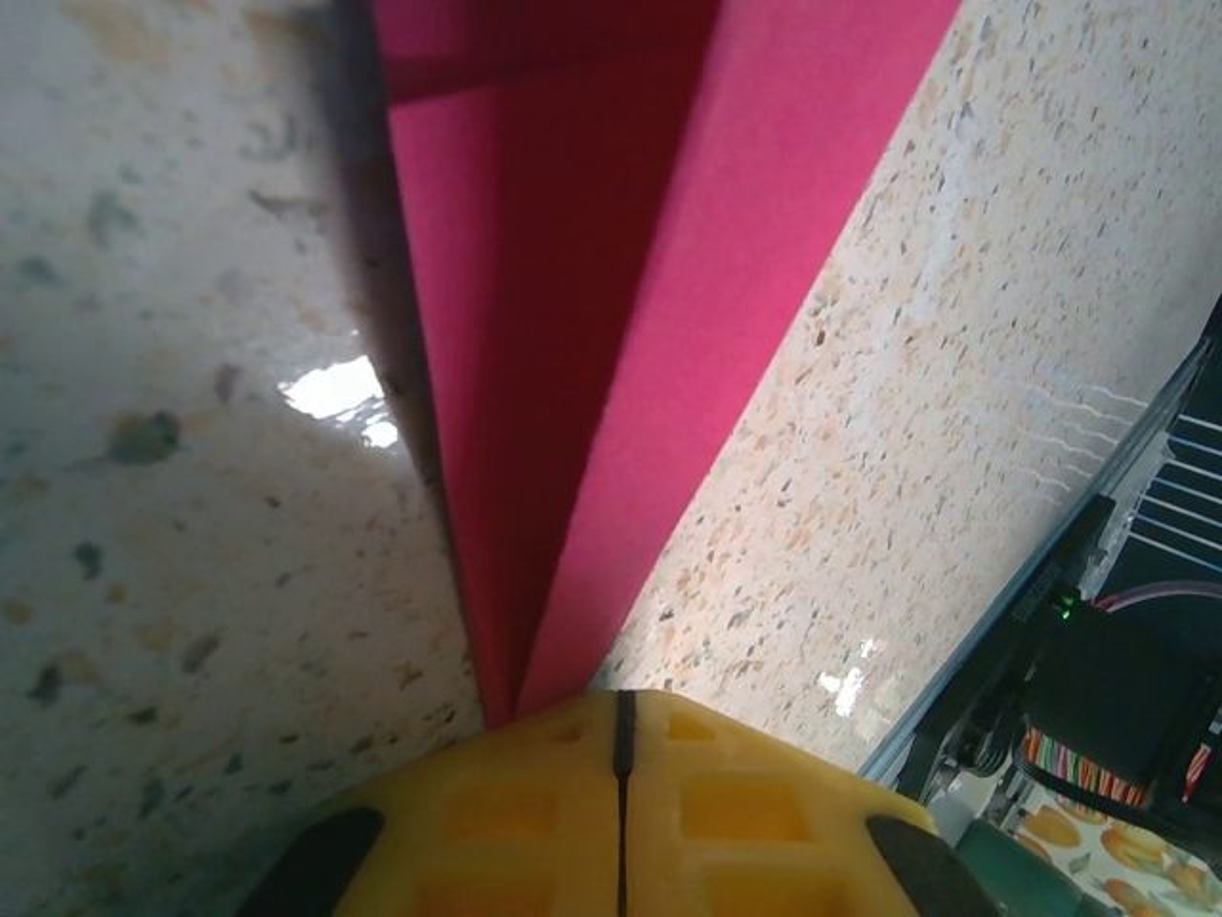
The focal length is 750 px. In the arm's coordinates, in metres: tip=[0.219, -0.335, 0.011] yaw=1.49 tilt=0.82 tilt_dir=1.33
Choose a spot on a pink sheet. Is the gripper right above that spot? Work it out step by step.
Pink sheet: at (631, 251)
Where the gripper would land: (603, 716)
Error right in the image ≈ -0.005 m, after correcting for the viewing angle (in raw pixels, the point is right of the landing spot)
Error up in the image ≈ 0.064 m
Image right, in the arm's axes = (cos(yaw), sin(yaw)) = (cos(1.49), sin(1.49)) = (0.081, 0.997)
Image up, in the arm's axes = (-sin(yaw), cos(yaw)) = (-0.997, 0.081)
Move = error right × image right + error up × image up = -0.005 × (0.081, 0.997) + 0.064 × (-0.997, 0.081) = (-0.064, 0.000) m
Target = tip + move = (0.219, -0.335) + (-0.064, 0.000) = (0.155, -0.335) m
Distance to move = √((-0.064)² + 0.000²) = 0.064 m
Lined up (within 0.02 m)? 0.064 ≥ 0.02, so no
